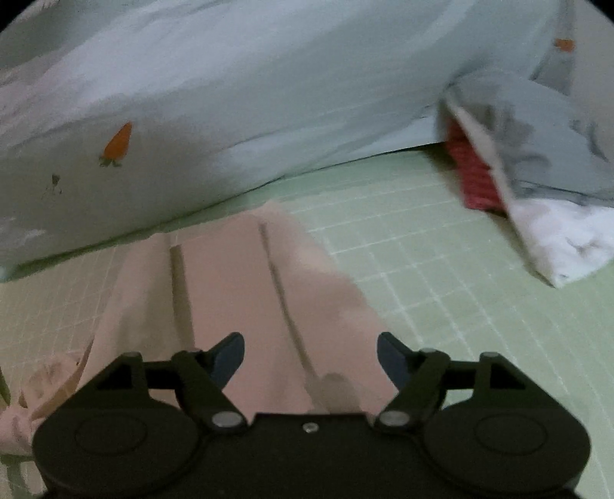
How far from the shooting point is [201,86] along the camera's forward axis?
24.4 centimetres

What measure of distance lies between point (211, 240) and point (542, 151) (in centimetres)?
42.1

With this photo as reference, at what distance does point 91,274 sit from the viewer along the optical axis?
0.33m

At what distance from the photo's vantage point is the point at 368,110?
34.5 centimetres

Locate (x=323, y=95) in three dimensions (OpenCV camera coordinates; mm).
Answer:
(11, -208, 302)

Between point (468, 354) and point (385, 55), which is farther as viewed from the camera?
point (385, 55)

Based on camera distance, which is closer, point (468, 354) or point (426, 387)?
point (426, 387)

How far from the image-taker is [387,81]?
1.011ft

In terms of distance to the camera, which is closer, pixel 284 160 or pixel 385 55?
pixel 385 55

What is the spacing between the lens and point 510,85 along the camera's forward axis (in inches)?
10.63

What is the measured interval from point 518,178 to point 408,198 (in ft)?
0.52

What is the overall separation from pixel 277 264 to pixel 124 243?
0.857ft

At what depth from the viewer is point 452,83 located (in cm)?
33.1

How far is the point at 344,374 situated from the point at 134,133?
0.34 m

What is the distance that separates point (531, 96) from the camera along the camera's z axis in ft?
0.85

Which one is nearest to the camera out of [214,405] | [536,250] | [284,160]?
[214,405]

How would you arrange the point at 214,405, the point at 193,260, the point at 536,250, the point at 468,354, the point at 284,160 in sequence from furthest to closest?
the point at 284,160
the point at 193,260
the point at 536,250
the point at 468,354
the point at 214,405

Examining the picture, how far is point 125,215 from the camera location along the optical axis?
0.35 meters

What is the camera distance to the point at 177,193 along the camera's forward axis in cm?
35.5

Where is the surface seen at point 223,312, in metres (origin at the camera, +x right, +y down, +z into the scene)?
(-0.089, 0.044, 0.269)

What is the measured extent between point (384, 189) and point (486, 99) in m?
0.20

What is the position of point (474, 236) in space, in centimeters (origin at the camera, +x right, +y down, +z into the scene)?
(19.7, -3.8, 31.2)

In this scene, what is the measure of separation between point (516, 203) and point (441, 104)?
206 mm
